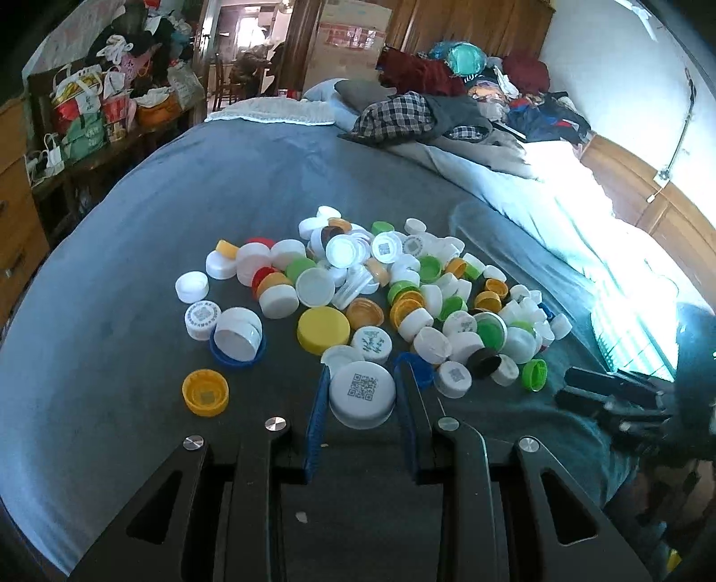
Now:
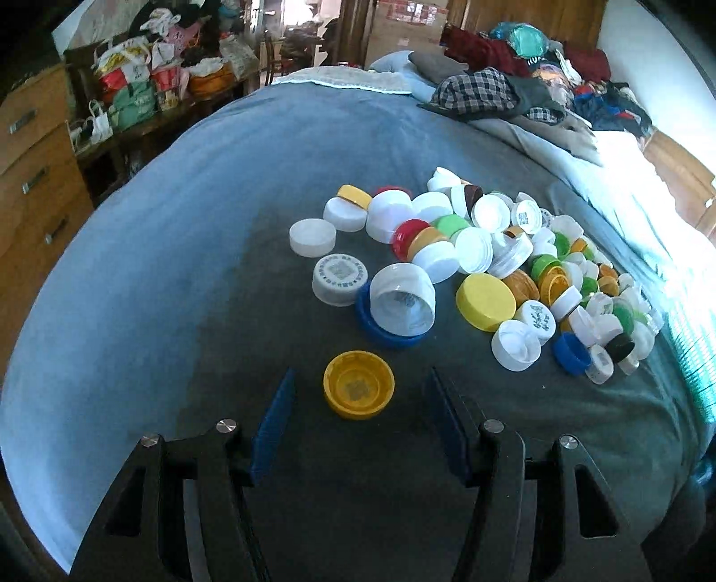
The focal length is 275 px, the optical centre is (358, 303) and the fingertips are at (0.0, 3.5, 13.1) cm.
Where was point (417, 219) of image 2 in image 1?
[267, 266]
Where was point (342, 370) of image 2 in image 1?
[197, 383]
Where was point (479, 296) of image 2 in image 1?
[309, 327]
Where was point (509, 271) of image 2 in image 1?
[348, 303]
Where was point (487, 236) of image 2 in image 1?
[335, 272]
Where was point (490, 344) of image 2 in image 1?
[319, 365]
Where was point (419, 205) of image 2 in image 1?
[274, 253]
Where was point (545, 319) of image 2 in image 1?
[379, 343]
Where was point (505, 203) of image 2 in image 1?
[361, 238]
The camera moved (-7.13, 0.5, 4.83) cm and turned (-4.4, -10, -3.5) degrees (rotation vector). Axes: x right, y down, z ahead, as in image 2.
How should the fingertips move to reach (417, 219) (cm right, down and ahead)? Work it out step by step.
Same point in image 1: (267, 266)
Lens distortion: small
Without the rotation = (267, 266) rotated by (4.4, 10, 3.5) degrees = (320, 242)
Shift in x = 320 - 417 = -97 px
Pixels from centre = 320 - 358 = -38 px
Depth = (focal length * move right - pixels from centre * move ahead) / shift = (275 * (-7.13) - (-38) * 4.83) / (-97) = (-1960.75 - (-183.54)) / (-97) = -1777.21 / (-97) = 18.3 cm
Right of the camera ~ 4.1 cm
Down from the camera ~ -5.9 cm
Offset = (right, down, depth) - fingertips = (4.1, -5.9, 18.3) - (0.0, 3.5, 13.1) = (4.1, -9.4, 5.2) cm
Would the fingertips close on that exact spot? no
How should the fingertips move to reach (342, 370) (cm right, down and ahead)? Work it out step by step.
Same point in image 1: (197, 383)
Lens distortion: too large to triangulate
Depth ~ 11.6 cm
Right of the camera = (x - centre x) * depth / focal length = (342 - 358) * 11.6 / 275 = -0.7 cm
Down from the camera = (y - centre y) * depth / focal length = (370 - 303) * 11.6 / 275 = 2.8 cm
Offset = (right, down, depth) - fingertips = (-0.7, 2.8, 11.6) - (0.0, 3.5, 13.1) = (-0.7, -0.7, -1.5) cm
Would the fingertips close on that exact spot? yes
